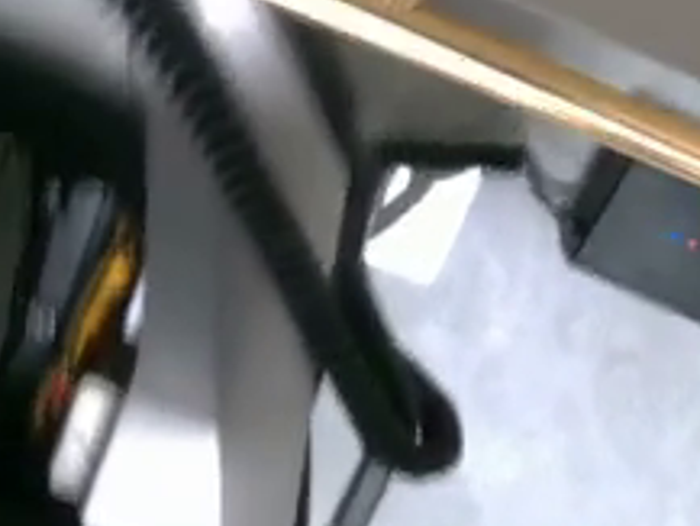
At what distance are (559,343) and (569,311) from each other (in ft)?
0.099

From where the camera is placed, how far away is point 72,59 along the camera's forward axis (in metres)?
0.410

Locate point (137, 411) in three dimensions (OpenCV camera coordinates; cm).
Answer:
(-9.8, 6.7, 48.4)

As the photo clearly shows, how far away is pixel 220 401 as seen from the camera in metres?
0.481

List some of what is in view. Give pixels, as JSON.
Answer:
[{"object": "gold handle", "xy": [540, 88]}]

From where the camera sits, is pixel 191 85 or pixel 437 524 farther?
pixel 437 524

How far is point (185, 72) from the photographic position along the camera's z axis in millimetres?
387

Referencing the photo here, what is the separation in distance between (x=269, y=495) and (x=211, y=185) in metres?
0.181

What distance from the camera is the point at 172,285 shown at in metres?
0.449

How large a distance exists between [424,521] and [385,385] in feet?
1.400

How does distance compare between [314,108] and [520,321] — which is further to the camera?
[520,321]

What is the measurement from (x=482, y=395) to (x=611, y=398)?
0.096m

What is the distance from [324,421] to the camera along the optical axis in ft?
1.748

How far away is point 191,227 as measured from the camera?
0.433 meters

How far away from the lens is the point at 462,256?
733 millimetres

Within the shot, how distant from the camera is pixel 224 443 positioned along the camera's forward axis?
0.493 metres

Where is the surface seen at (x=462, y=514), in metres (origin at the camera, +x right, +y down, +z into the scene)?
(0.093, 0.208, 0.886)
